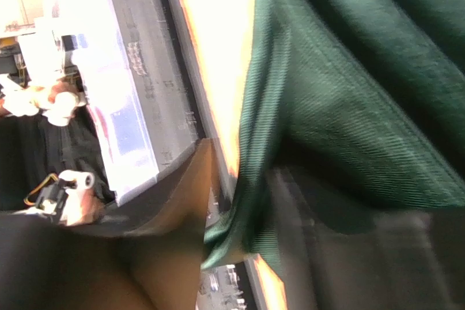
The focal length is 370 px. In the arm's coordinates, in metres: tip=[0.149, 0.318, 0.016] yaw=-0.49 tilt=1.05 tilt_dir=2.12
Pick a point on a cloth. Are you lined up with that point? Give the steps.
Cloth: at (433, 73)
Going straight down, the gripper lands at: (243, 147)
Error right in the picture ≈ 0.069 m
Error up in the picture ≈ 0.051 m
Picture right, in the arm's axes = (cos(yaw), sin(yaw)) = (cos(-0.49), sin(-0.49)) = (0.882, -0.471)
Picture up, in the arm's axes = (-sin(yaw), cos(yaw)) = (0.471, 0.882)
Move = error right × picture right + error up × picture up = 0.069 × (0.882, -0.471) + 0.051 × (0.471, 0.882) = (0.085, 0.012) m
New position = tip + move = (0.149, 0.318) + (0.085, 0.012) = (0.234, 0.330) m
Distance to move = √(0.085² + 0.012²) = 0.086 m
Lined up (within 0.02 m)? 0.086 ≥ 0.02, so no
